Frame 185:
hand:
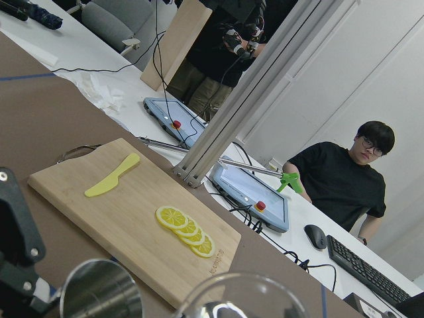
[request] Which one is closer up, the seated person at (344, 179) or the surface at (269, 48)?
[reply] surface at (269, 48)
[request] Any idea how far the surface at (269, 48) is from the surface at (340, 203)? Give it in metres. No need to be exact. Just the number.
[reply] 1.4
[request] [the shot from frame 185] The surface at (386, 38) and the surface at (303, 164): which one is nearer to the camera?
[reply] surface at (303, 164)
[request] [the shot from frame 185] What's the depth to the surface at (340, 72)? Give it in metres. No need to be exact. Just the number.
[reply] 2.3
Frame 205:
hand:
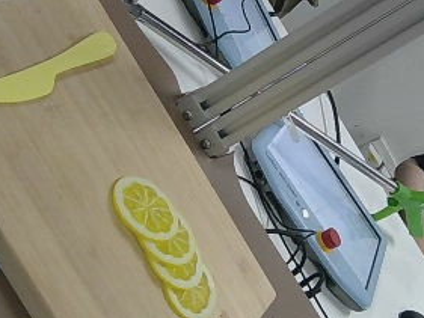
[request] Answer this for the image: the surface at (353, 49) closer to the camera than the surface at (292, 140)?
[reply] yes
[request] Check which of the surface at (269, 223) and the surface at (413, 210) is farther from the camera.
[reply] surface at (413, 210)
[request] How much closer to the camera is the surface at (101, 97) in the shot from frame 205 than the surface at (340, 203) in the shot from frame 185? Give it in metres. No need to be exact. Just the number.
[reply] 1.2
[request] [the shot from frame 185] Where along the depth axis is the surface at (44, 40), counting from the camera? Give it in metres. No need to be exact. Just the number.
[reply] 1.1
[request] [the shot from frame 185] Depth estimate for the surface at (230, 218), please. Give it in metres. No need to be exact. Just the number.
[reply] 0.7
